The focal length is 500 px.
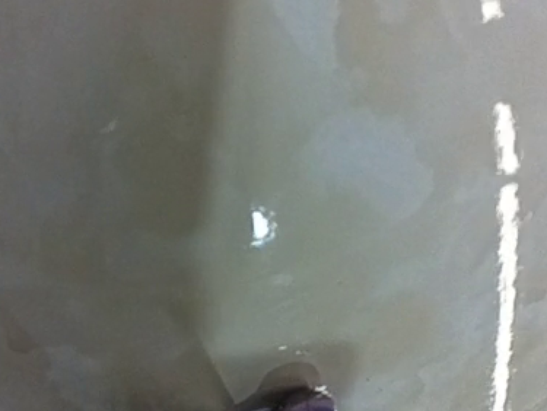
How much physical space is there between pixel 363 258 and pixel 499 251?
0.03 meters

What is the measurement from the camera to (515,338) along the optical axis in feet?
0.38

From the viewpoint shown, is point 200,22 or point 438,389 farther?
point 438,389

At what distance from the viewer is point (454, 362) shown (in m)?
0.11

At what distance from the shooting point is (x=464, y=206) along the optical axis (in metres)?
0.09

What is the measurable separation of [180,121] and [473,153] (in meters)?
0.05

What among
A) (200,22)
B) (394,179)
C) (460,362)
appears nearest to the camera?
(200,22)

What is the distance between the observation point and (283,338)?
0.290 feet

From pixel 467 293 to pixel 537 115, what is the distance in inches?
1.54

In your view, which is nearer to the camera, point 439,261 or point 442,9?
point 442,9

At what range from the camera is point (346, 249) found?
83mm

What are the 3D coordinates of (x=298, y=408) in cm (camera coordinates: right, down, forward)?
(0.6, 4.2, 9.6)

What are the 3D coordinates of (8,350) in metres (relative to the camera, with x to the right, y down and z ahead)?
(-0.044, 0.025, 0.072)

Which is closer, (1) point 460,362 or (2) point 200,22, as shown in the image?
(2) point 200,22

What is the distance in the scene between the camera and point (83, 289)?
0.07 meters

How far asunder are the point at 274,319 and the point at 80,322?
3.3cm

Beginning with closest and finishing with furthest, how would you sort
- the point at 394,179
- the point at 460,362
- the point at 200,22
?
the point at 200,22
the point at 394,179
the point at 460,362

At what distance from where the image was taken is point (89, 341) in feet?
0.25

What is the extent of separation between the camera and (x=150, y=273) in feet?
0.24

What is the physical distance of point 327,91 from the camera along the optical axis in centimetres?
6.9

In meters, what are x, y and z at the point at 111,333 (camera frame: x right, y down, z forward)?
(-0.026, 0.021, 0.077)
